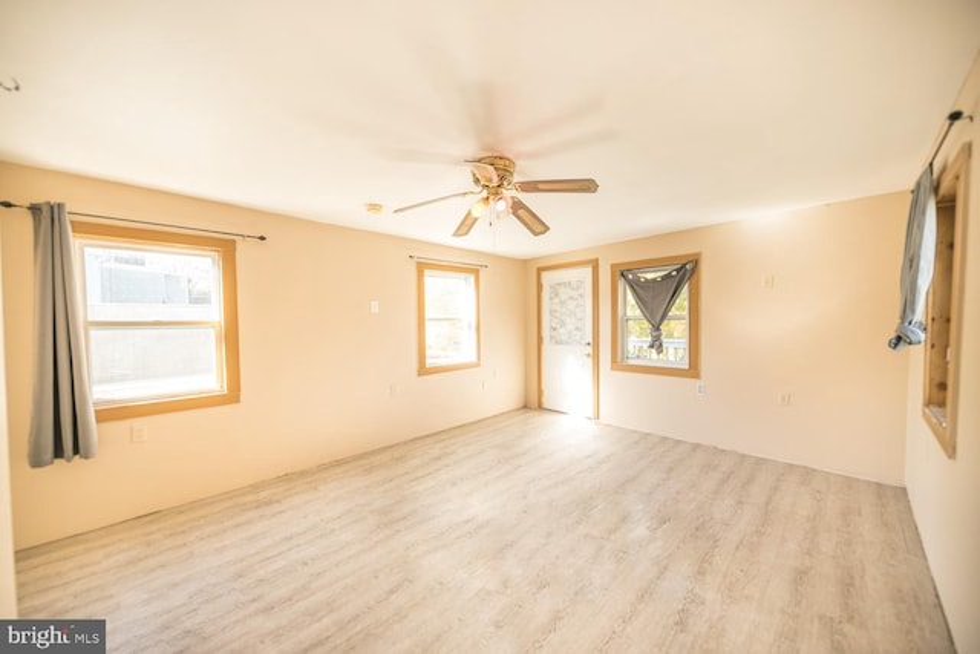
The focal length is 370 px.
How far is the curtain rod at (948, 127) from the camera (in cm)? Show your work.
Endpoints: (970, 114), (927, 167)
True span ≈ 30.9 cm
Span in the image = sqrt((970 - 927)^2 + (167 - 114)^2) = 68 px
Depth = focal length * true span / span in the image = 370 * 30.9 / 68 = 168.1 cm
